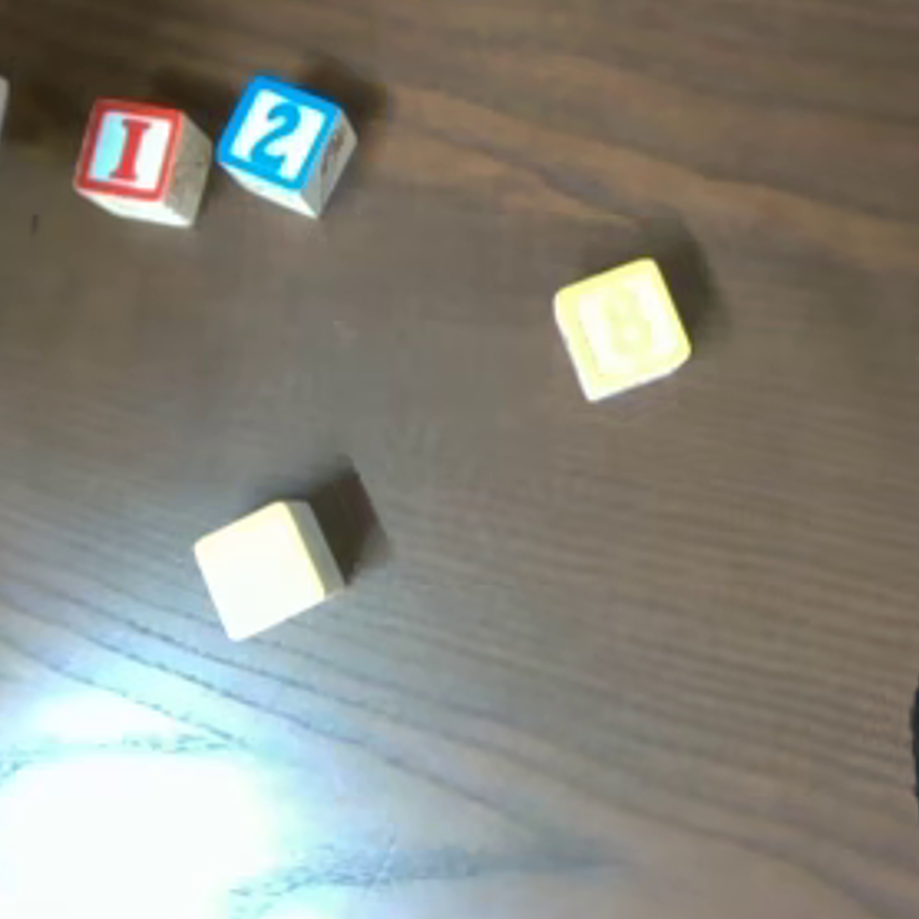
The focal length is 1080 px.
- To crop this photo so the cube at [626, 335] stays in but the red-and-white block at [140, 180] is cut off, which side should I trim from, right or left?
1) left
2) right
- 1)
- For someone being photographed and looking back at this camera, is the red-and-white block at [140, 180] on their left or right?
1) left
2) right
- 2)
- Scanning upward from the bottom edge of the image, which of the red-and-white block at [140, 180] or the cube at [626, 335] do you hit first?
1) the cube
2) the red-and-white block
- 1)
